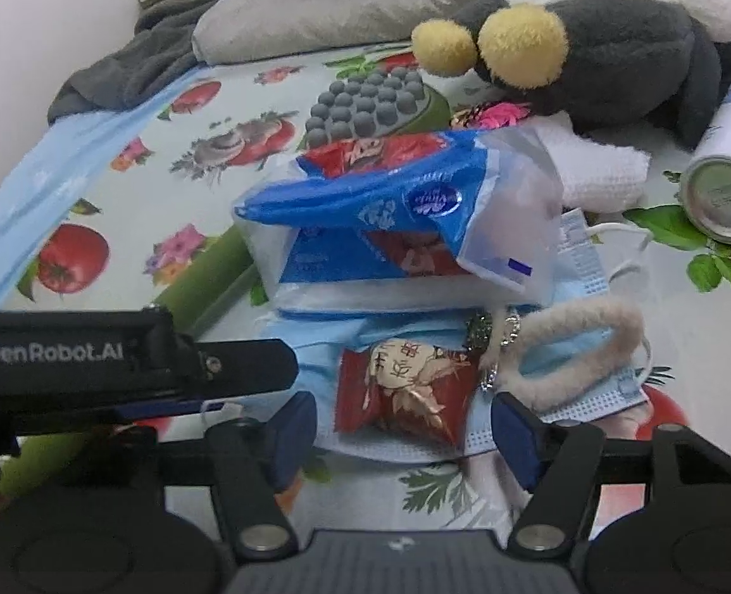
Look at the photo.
Query: Are the camera and the tissue pack @ (397, 215) separated by more than 30 centimeters? (yes/no)
Result: no
